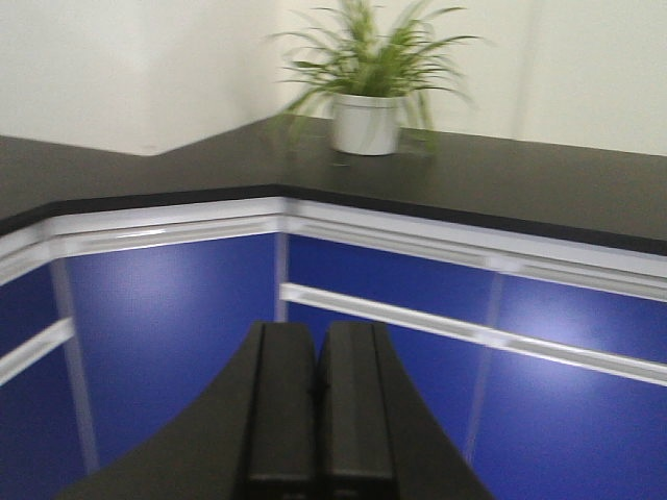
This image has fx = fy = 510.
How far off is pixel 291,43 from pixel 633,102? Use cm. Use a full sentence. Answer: The straight-line distance between pixel 633,102 and pixel 291,43 is 94.0 cm.
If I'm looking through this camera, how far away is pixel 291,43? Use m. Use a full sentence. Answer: In this image, the depth of pixel 291,43 is roughly 1.530 m.
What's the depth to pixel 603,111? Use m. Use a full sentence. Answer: From the lens, pixel 603,111 is about 1.369 m away.
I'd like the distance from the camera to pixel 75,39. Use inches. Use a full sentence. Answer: The estimated depth of pixel 75,39 from the camera is 38.3 in.
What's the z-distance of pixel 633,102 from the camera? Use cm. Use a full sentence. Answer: In camera coordinates, pixel 633,102 has a depth of 134.3 cm.
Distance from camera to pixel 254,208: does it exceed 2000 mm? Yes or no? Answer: no
